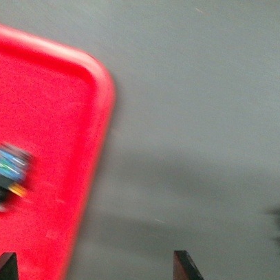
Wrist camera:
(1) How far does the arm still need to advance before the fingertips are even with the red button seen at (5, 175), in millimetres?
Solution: around 123mm
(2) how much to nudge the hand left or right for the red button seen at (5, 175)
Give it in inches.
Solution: left: 4.1in
